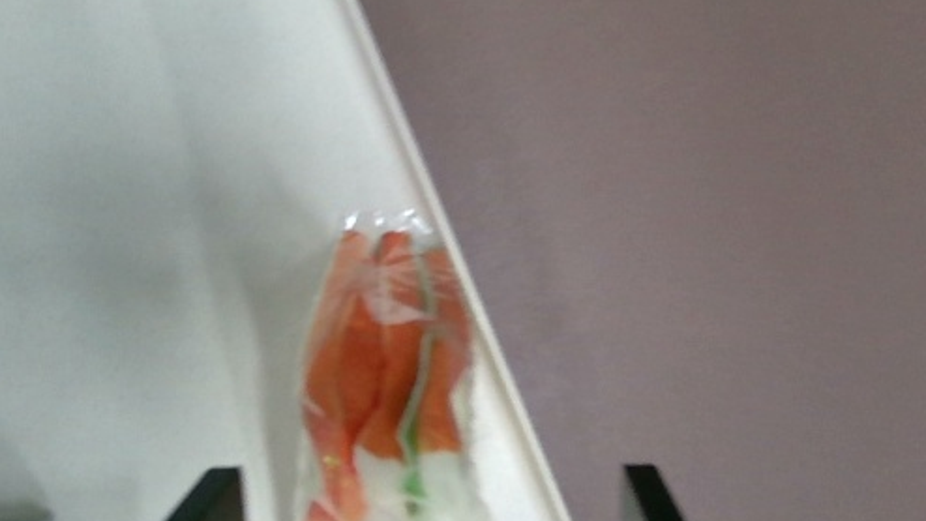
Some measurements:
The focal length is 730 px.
Wrist-cam up/down from the gripper's centerline toward the cream-beige tray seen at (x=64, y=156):
Up
the sandwich left or right of hand:
Left
end effector lateral offset to the cream-beige tray:
14.0 cm left
forward gap from the gripper tips along the gripper's pointing direction to the sandwich:
2.5 cm
the cream-beige tray distance from viewpoint:
25.4 cm
